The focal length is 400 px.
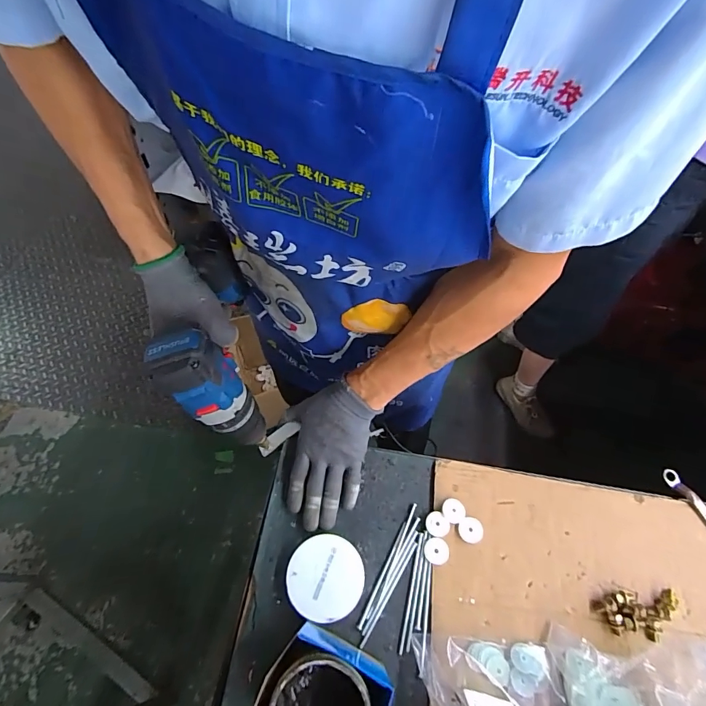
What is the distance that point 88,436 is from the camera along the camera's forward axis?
131.3cm

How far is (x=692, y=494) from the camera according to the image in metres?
0.499

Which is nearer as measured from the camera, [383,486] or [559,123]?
[559,123]

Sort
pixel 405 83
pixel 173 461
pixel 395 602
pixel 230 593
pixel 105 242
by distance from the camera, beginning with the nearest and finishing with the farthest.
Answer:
pixel 405 83 < pixel 395 602 < pixel 230 593 < pixel 173 461 < pixel 105 242

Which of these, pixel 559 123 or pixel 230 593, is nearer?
pixel 559 123

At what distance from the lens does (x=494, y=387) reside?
1402 millimetres

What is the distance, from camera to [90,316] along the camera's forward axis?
156.6cm

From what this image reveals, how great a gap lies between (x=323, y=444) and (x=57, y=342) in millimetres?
1456

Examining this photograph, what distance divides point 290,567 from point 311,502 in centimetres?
7.2

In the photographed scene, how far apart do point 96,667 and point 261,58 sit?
4.403 feet

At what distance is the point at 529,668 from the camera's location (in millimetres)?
413

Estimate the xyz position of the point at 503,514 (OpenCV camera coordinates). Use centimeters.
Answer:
(18.5, 19.9, 49.8)

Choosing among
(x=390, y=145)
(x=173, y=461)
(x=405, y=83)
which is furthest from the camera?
(x=173, y=461)

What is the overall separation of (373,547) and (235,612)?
2.706 feet

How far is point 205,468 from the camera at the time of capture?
1252 mm

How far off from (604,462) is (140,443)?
1.510 metres

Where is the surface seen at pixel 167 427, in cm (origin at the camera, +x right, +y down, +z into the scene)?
(-60.8, 24.3, 132.4)

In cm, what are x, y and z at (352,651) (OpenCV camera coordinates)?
(-0.1, 30.8, 41.7)

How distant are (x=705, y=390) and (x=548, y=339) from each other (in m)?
0.555

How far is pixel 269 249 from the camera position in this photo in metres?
0.335

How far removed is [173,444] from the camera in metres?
1.299

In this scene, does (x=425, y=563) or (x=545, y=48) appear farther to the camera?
(x=425, y=563)

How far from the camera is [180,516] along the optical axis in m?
1.186
